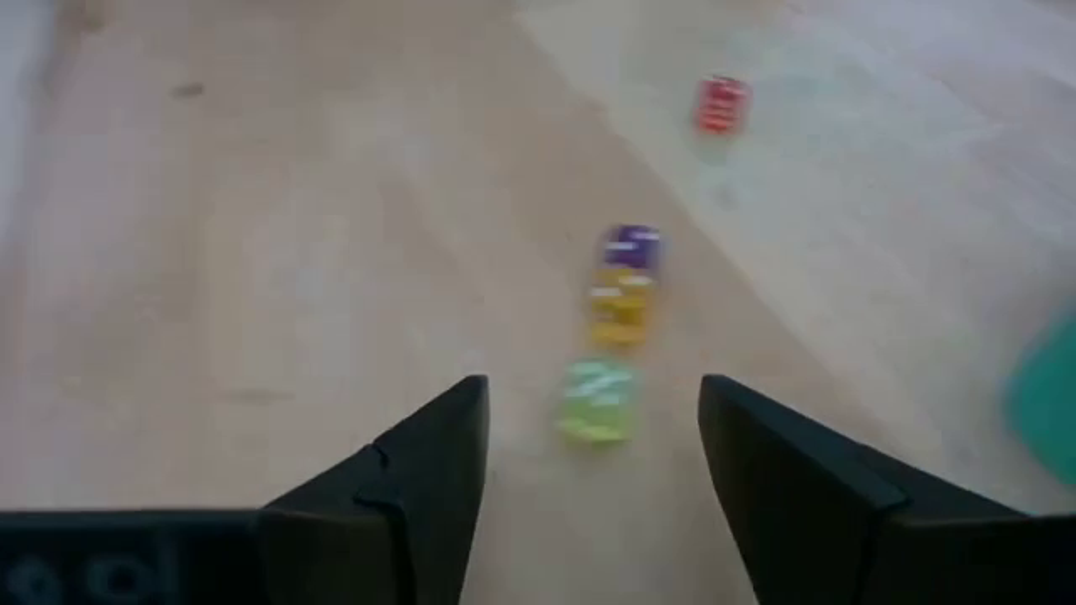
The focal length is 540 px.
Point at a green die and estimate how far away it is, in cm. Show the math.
Position in the image: (599, 392)
Edge pixels: (563, 395), (628, 403)
Size in pixels = sqrt((628 - 563)**2 + (403 - 395)**2) = 65 px
Physical size ~ 1.6 cm
Distance = focal length * physical size / size in pixels = 540 * 1.6 / 65 = 13.3 cm
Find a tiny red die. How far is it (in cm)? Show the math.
Position in the image: (723, 91)
Edge pixels: (718, 133), (726, 78)
Size in pixels = sqrt((726 - 718)**2 + (133 - 78)**2) = 56 px
Physical size ~ 2.0 cm
Distance = focal length * physical size / size in pixels = 540 * 2.0 / 56 = 19.3 cm
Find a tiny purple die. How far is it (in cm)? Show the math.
Position in the image: (632, 244)
Edge pixels: (607, 241), (657, 251)
Size in pixels = sqrt((657 - 607)**2 + (251 - 241)**2) = 51 px
Physical size ~ 1.4 cm
Distance = focal length * physical size / size in pixels = 540 * 1.4 / 51 = 14.8 cm
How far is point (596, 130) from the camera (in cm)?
20.4
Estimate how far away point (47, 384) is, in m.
0.128
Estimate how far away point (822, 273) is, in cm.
16.0
